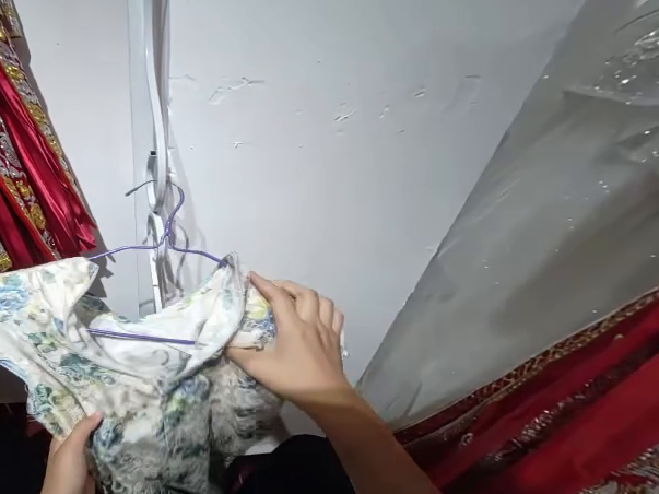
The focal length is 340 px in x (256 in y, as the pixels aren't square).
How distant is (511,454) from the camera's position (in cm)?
49.9

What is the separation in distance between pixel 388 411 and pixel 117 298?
70.5 cm

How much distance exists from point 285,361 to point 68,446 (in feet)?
0.761

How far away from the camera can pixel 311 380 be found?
30.6cm

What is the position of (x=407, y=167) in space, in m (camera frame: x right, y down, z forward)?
(0.085, -0.134, 0.570)

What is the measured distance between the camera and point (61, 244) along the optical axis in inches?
17.37

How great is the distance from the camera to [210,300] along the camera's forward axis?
0.334 m

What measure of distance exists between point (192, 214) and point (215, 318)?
21.3cm

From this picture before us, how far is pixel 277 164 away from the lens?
477 millimetres

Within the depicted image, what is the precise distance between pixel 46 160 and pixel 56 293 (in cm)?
29.8

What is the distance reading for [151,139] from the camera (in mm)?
389

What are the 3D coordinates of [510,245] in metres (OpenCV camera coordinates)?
(0.223, 0.002, 0.673)

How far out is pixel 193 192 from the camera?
434mm

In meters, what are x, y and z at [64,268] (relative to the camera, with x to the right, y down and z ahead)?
(-0.235, 0.022, 0.263)

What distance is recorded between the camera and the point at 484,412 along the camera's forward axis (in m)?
0.585

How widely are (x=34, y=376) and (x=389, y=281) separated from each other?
0.592 meters

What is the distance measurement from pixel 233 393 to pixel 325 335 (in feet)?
0.479

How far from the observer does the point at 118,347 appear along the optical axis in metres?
0.295
